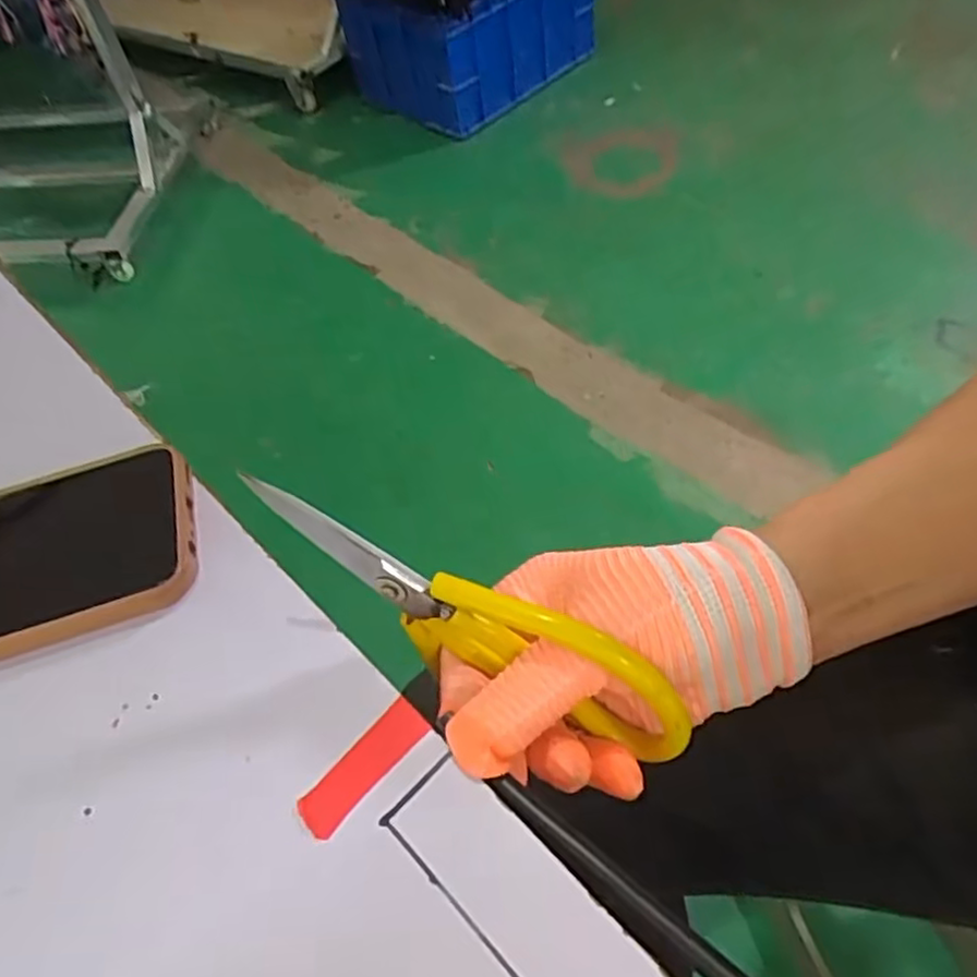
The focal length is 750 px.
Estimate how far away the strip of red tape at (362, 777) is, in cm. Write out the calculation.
Edge pixels: (418, 710), (306, 827)
Real size ≈ 5.3 cm
Apparent size = sqrt((418 - 306)^2 + (827 - 710)^2) = 162 px
Distance = focal length * real size / apparent size = 750 * 5.3 / 162 = 24.5 cm
